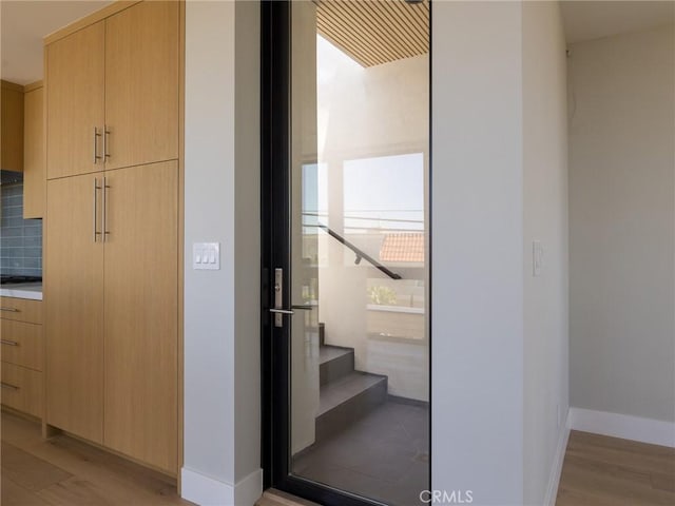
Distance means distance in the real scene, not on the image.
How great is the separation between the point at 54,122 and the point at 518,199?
2.87 metres

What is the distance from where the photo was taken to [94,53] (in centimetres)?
256

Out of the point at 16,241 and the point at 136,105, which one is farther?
the point at 16,241

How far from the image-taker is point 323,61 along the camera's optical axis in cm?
206

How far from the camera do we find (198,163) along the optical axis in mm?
2078

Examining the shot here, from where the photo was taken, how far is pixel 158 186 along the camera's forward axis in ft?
7.36

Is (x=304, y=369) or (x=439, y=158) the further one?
(x=304, y=369)

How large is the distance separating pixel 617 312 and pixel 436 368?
204 centimetres

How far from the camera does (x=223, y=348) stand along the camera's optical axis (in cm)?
198

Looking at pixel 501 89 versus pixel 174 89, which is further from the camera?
pixel 174 89

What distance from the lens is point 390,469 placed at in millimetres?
1846

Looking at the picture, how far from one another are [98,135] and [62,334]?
4.15ft

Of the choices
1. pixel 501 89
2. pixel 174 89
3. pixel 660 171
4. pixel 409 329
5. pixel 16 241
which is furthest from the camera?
pixel 16 241

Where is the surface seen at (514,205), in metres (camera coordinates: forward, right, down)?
(1.40, 0.57, -0.16)

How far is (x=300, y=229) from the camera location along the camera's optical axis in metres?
2.08

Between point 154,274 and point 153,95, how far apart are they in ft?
3.09

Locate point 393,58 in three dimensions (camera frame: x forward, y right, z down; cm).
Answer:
(183, 24, -82)

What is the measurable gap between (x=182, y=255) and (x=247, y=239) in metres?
0.38

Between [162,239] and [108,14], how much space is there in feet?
4.62

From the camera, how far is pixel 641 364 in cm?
282

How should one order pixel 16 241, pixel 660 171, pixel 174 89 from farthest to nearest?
pixel 16 241, pixel 660 171, pixel 174 89

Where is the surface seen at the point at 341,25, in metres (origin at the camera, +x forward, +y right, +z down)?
(2.02, 0.02, -1.06)

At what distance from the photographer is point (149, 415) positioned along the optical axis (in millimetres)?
2254
